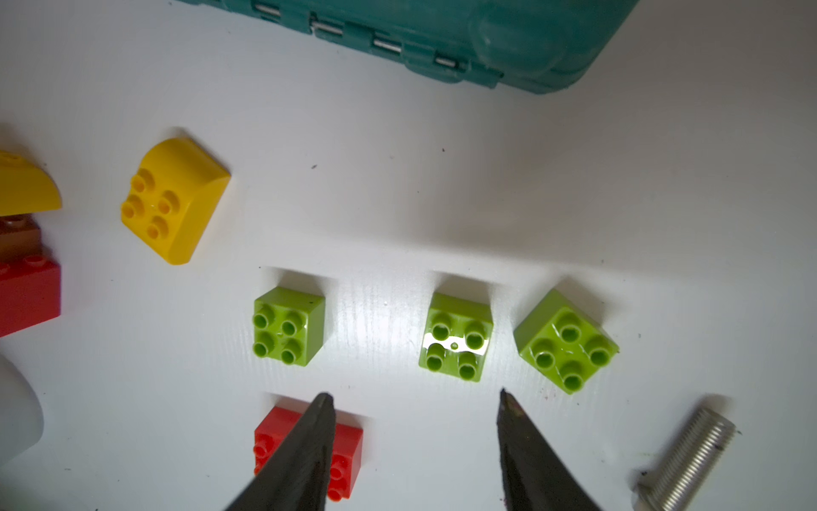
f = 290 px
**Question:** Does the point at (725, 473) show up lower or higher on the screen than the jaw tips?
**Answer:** lower

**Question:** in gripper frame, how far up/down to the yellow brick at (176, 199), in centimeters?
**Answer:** 4.4 up

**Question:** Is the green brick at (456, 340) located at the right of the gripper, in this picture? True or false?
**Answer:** true

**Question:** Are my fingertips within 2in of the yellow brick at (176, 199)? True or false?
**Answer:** false

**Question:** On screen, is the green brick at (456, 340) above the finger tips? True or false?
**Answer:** true

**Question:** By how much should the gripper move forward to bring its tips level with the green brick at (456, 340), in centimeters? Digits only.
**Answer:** 4.4

